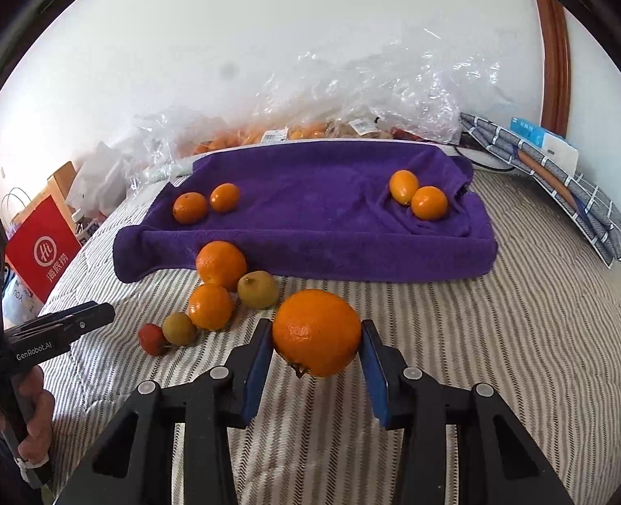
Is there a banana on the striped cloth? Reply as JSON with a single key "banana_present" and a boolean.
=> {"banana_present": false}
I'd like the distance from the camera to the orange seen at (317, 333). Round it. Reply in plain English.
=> Roughly 0.10 m.
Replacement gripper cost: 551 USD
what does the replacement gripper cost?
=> The replacement gripper costs 551 USD.
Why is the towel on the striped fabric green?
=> The towel is purple, not green.
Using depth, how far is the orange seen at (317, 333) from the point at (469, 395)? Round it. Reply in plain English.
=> That's roughly 0.07 m.
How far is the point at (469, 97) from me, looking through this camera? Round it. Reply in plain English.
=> Around 0.25 m.
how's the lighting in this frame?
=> Bright and fairly even
